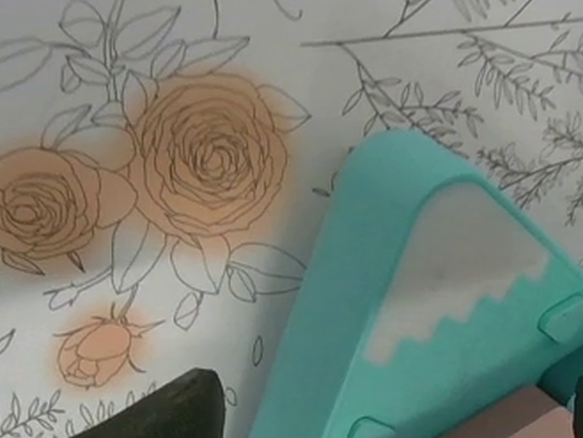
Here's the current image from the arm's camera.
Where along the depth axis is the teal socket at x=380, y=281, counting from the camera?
Depth: 15.5 cm.
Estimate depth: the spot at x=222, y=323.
About 19.4 cm from the camera.
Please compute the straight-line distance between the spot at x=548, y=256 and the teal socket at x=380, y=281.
Best guess: 5.3 cm.
